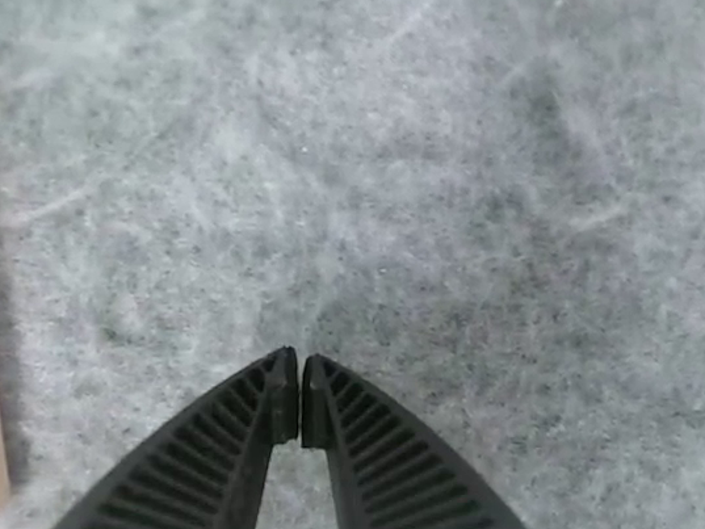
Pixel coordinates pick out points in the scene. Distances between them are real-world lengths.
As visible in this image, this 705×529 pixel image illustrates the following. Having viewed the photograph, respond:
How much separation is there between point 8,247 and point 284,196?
65mm

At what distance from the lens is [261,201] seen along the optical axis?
5.65 inches

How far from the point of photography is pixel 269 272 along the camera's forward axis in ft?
0.470

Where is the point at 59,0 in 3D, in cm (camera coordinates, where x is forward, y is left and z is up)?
(13.8, 6.9, 6.2)

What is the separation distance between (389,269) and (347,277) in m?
0.011

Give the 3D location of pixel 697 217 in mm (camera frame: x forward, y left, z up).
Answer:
(157, -88, 12)

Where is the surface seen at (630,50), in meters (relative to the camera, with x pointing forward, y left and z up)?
(0.155, -0.070, 0.054)

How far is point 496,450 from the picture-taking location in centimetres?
14.9

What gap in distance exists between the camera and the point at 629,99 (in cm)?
15.5

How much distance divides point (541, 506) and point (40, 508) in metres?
0.120

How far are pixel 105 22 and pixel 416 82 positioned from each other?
0.247ft

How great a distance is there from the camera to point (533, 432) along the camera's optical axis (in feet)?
0.494

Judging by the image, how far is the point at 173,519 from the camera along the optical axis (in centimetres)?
8.3

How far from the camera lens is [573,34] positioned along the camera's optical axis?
15.3 cm

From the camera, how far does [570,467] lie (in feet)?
0.498

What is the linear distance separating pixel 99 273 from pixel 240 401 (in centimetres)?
5.2

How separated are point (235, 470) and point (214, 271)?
0.059 metres

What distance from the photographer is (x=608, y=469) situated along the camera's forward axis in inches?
6.02
